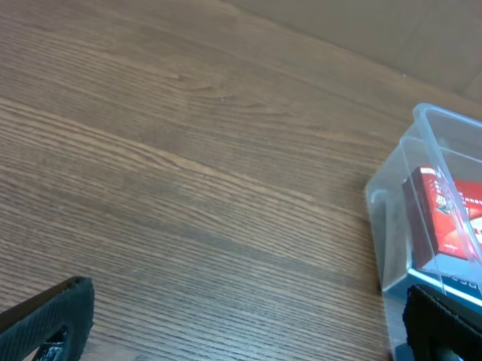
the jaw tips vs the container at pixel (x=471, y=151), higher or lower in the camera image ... lower
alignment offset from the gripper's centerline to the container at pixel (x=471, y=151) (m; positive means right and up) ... [0.210, -0.037]
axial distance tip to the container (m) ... 0.216
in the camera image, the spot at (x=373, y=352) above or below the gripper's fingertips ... below
